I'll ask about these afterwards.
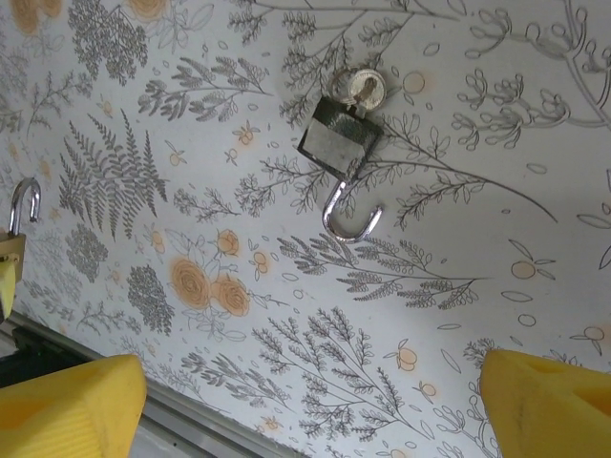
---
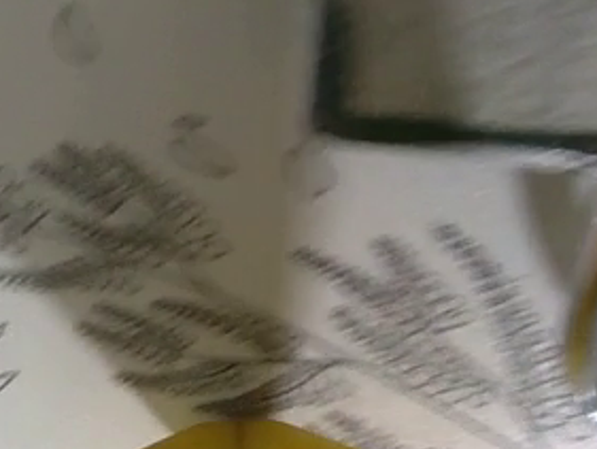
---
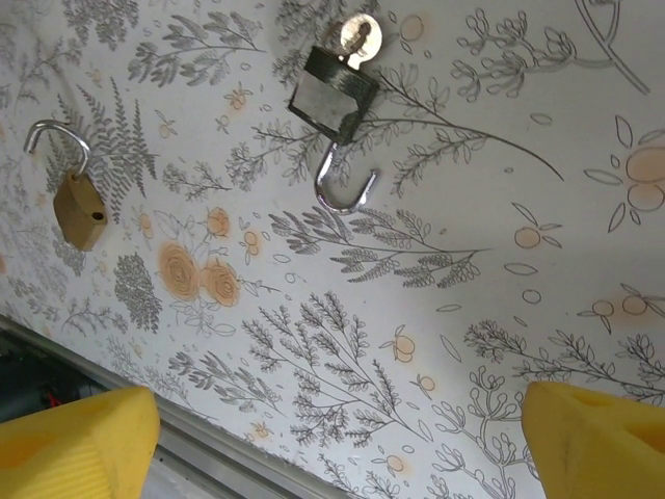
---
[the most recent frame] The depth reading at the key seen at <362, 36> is 16.1 cm.
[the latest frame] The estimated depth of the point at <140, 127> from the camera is 25.4 cm.
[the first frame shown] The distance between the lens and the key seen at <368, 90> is 16.4 cm.
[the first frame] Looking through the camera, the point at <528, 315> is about 15.6 cm away.
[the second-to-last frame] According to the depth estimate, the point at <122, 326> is 8.9 cm from the camera.
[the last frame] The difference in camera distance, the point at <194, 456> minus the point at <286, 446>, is 6.5 cm.
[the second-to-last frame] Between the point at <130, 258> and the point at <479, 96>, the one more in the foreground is the point at <479, 96>.
